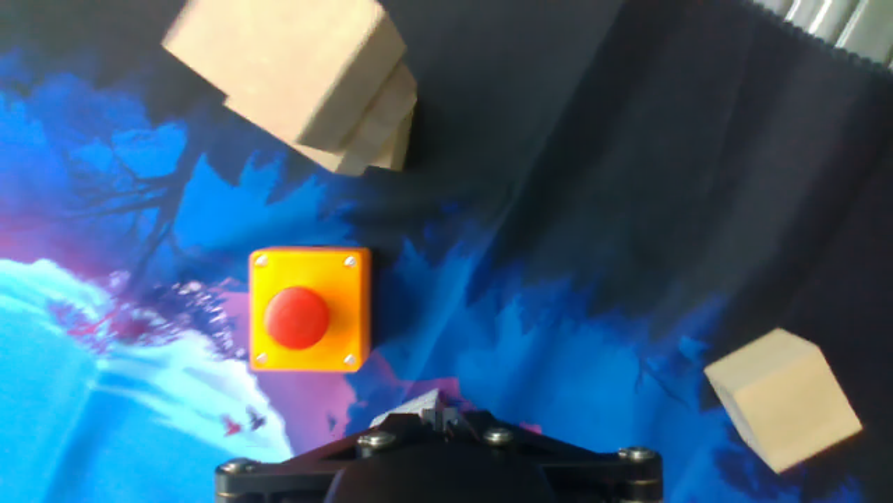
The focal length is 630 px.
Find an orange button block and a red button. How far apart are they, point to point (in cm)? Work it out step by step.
Orange button block: pixel (309, 280), depth ≈ 42.1 cm
Red button: pixel (296, 316), depth ≈ 40.1 cm
Offset across the image ≈ 2.2 cm
Depth offset = 42.1 − 40.1 = 2.0 cm
Distance = √(offset across the image² + depth offset²) = √(2.2² + 2.0²) = 3.0 cm
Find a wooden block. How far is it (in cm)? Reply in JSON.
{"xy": [299, 56], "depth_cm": 23.2}
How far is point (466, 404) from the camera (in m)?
0.481
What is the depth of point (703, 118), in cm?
45.7
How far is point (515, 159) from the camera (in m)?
0.468
